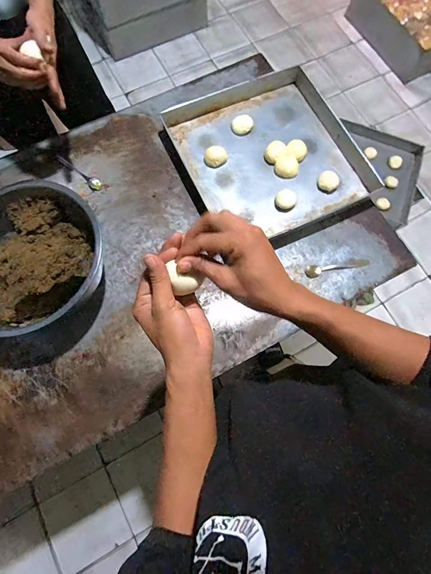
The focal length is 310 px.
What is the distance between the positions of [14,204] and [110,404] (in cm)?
52.0

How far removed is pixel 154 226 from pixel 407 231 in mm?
1509

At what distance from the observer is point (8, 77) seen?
0.651 metres

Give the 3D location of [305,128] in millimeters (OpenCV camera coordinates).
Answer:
(262, -464, 894)

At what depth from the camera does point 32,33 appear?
1.970ft

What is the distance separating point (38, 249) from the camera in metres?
0.677

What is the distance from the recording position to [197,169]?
85.6 cm

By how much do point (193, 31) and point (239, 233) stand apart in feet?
7.442

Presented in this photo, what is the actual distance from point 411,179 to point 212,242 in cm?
149.6

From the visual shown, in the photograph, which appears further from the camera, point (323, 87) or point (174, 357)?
point (323, 87)

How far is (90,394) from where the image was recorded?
2.268ft

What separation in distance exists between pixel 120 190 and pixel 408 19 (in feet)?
7.117

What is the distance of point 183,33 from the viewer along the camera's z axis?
1.940m

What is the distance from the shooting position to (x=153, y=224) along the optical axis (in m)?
0.813

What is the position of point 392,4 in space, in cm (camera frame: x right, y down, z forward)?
(106.2, -169.5, 183.3)

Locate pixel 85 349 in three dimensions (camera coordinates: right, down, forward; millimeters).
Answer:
(-308, 147, 723)

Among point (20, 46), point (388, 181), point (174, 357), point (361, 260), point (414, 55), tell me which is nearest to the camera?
point (174, 357)

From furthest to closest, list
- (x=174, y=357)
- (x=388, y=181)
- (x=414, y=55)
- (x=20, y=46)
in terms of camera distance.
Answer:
(x=414, y=55) > (x=388, y=181) > (x=20, y=46) > (x=174, y=357)

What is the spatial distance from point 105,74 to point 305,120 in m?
1.547

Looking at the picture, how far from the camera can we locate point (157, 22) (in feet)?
6.051

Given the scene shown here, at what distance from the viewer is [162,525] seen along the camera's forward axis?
311 mm

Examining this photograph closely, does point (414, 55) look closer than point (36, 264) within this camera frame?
No

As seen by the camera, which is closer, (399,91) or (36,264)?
(36,264)
